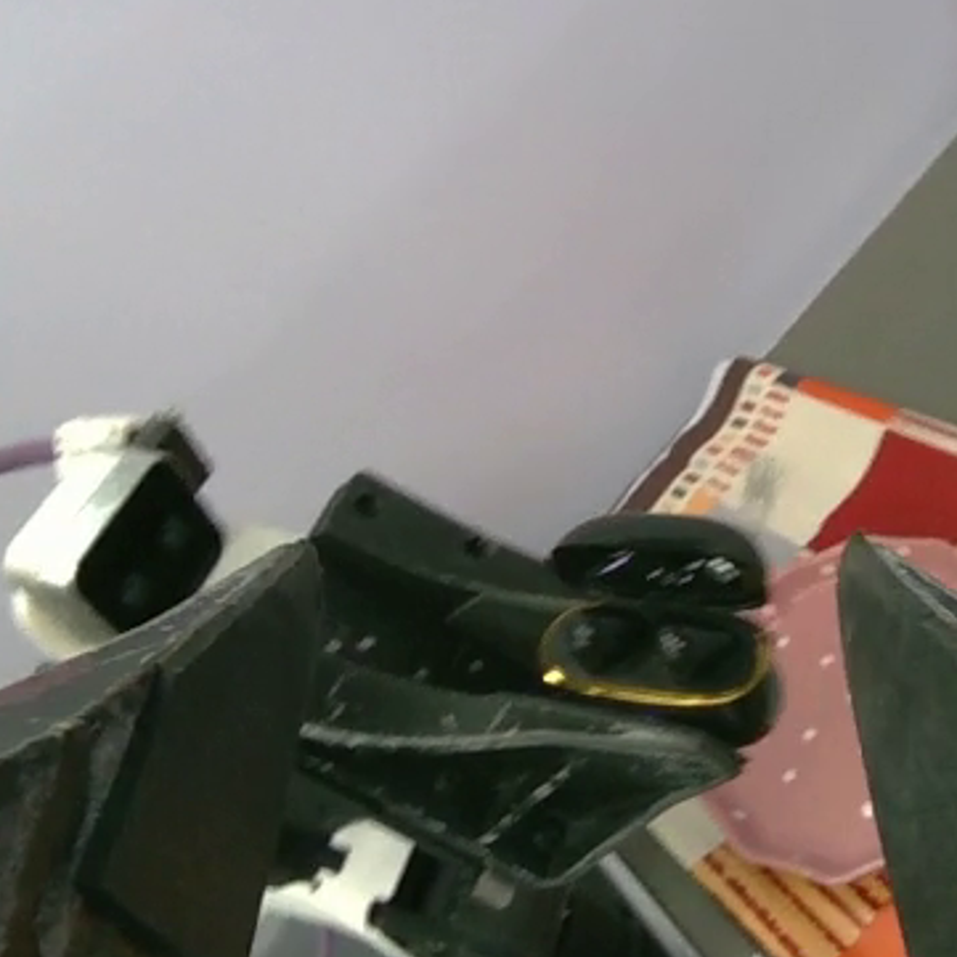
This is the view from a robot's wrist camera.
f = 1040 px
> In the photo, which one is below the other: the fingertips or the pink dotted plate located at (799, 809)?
the pink dotted plate located at (799, 809)
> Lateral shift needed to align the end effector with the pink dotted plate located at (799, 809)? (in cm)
10.3 cm to the right
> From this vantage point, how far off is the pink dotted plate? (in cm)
53.2 cm
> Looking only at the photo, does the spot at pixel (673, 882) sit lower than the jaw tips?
yes
